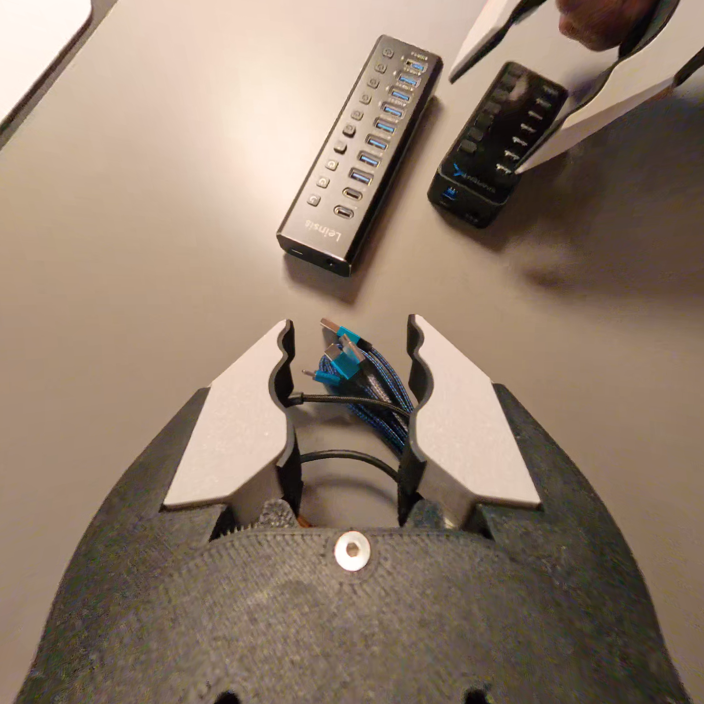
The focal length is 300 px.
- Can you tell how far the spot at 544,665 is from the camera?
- 1.5 in
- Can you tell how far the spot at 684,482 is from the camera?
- 7.2 in
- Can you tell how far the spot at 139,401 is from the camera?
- 7.2 in
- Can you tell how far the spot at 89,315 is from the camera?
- 7.5 in
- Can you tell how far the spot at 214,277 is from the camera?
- 7.8 in
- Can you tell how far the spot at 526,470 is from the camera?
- 2.7 in
